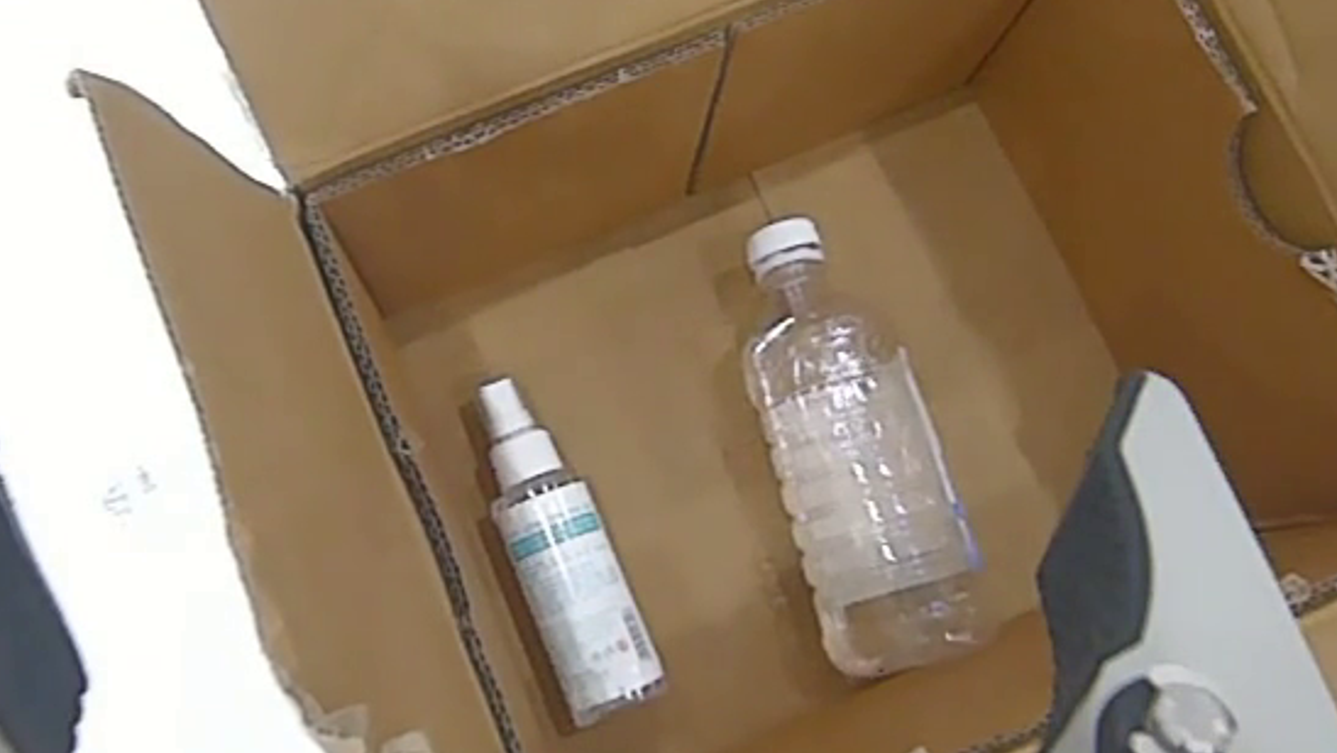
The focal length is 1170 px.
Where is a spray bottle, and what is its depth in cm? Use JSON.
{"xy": [558, 556], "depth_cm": 45.9}
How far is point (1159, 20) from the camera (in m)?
0.40
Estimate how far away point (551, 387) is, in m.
0.51
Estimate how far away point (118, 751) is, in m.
0.48
